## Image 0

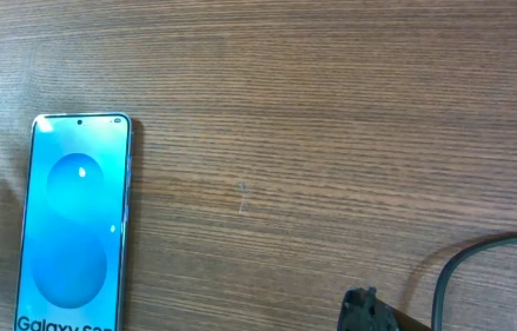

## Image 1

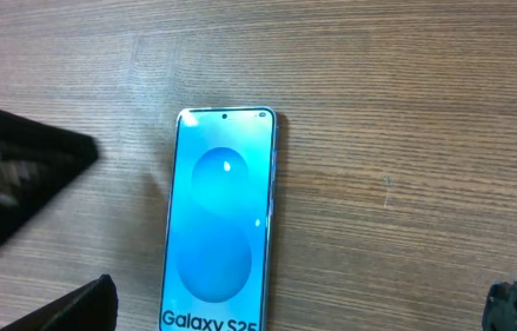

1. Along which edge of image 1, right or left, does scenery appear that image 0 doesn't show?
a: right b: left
b: left
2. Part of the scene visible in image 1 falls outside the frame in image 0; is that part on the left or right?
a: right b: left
b: left
